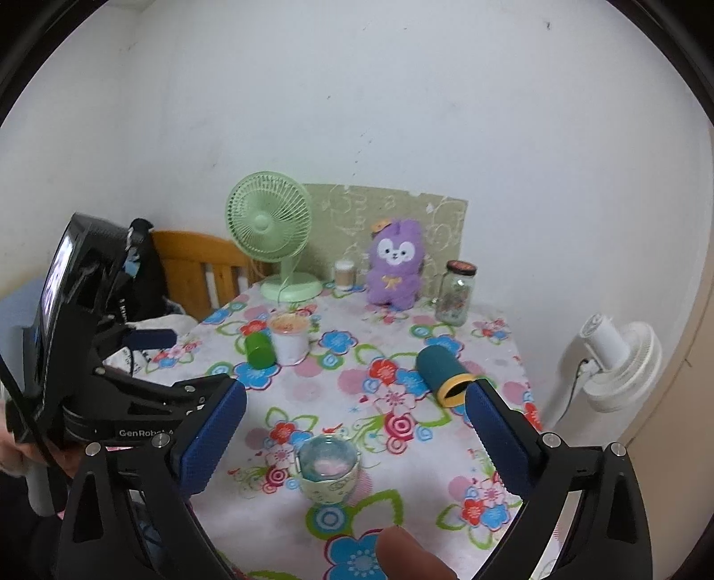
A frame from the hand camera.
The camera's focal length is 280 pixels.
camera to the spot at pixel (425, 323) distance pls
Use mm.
628 mm
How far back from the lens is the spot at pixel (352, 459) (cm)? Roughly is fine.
24 cm
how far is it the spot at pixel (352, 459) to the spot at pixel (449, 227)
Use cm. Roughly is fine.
61 cm
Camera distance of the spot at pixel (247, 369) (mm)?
453 mm
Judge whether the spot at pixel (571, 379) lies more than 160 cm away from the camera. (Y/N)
N
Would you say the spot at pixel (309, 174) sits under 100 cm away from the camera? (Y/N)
Y
